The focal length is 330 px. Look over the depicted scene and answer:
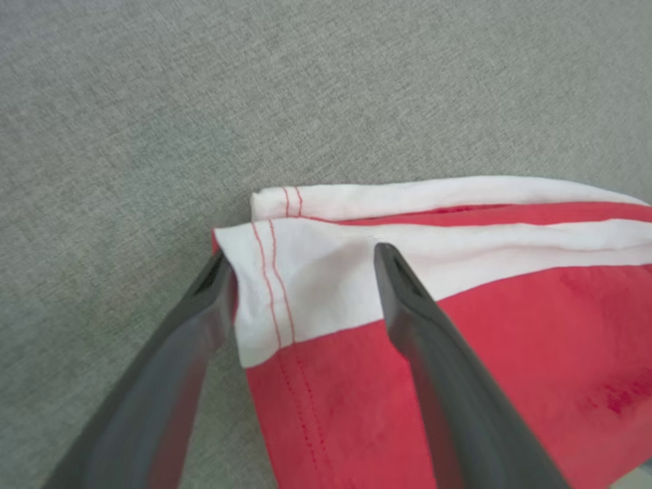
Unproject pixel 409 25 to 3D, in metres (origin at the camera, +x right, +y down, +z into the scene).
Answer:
(0.041, -0.109, 0.163)

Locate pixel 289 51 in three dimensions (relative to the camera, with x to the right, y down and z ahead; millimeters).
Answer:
(-15, -81, 136)

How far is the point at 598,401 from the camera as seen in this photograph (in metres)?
0.178

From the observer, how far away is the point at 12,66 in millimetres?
96

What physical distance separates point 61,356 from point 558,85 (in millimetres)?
289

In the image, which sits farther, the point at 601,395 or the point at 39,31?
the point at 601,395

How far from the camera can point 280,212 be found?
122 mm

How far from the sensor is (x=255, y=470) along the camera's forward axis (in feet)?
0.411

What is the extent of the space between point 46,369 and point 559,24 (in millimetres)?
325

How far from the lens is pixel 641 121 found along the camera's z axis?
0.856 ft

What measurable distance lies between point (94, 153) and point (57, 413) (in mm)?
85

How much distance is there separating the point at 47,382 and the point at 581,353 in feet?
0.784

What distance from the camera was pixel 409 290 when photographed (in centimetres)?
9.0

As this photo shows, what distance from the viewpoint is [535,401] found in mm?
167

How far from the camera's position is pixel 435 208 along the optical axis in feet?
0.508

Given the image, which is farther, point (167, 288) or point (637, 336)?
point (637, 336)

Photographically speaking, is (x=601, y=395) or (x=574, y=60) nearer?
(x=601, y=395)
